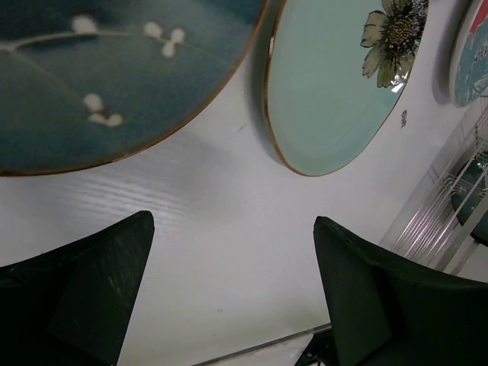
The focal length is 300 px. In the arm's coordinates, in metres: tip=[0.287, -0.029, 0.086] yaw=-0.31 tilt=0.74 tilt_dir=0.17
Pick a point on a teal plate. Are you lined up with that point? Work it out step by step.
Teal plate: at (100, 76)
Where the gripper would land if lowered vertically: (164, 163)
Offset right in the picture: about -0.032 m
Offset up in the picture: about 0.062 m
Picture right, in the arm's axes = (cos(yaw), sin(yaw)) = (cos(-0.31), sin(-0.31)) = (0.952, -0.305)
Picture up, in the arm's axes = (-sin(yaw), cos(yaw)) = (0.305, 0.952)
Move = offset right * picture right + offset up * picture up = -0.032 * (0.952, -0.305) + 0.062 * (0.305, 0.952) = (-0.012, 0.069) m
Target = tip + move = (0.287, -0.029) + (-0.012, 0.069) = (0.275, 0.040) m
Distance to move = sqrt((-0.012)^2 + 0.069^2) = 0.070 m
Lined up (within 0.02 m)? 0.070 >= 0.02, so no
